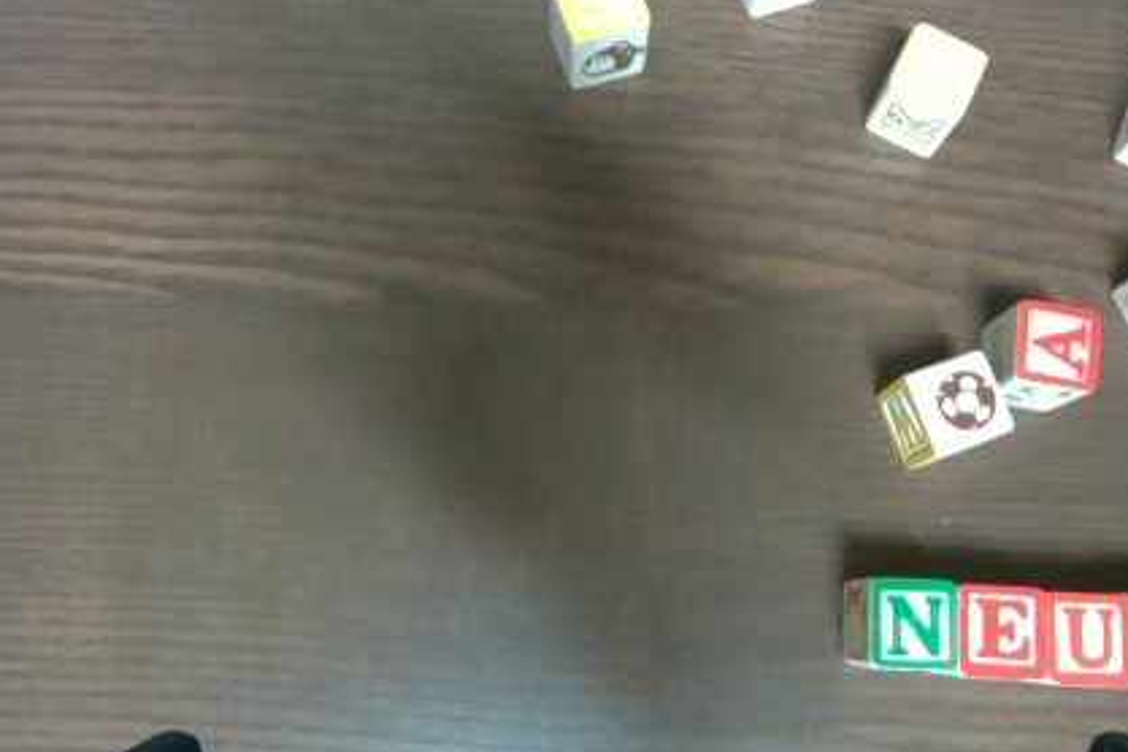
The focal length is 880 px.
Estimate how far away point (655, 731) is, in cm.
30.3
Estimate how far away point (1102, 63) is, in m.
0.360
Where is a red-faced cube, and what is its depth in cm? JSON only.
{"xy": [1045, 336], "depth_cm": 30.5}
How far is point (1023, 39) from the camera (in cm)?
36.0
